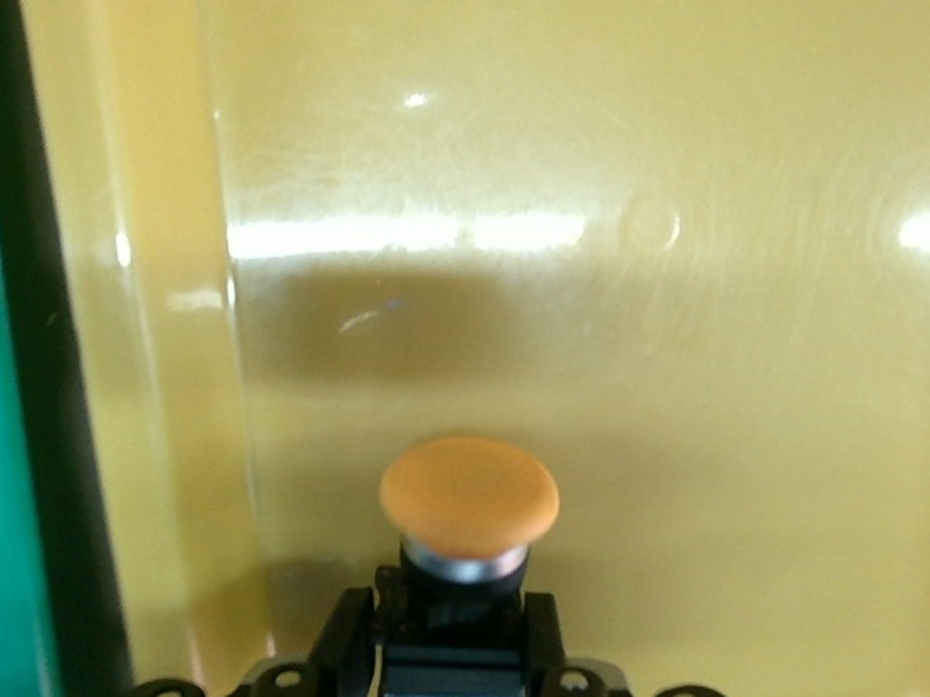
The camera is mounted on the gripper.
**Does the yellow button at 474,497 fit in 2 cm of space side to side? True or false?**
False.

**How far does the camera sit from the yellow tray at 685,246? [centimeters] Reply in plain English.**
The yellow tray at 685,246 appears at a camera distance of 17.3 cm.

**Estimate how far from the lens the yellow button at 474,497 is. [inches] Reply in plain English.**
The distance from the camera to the yellow button at 474,497 is 5.3 in.

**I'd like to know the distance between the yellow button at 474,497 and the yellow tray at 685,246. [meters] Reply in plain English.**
Taking depth into account, the yellow button at 474,497 and the yellow tray at 685,246 are 0.091 m apart.

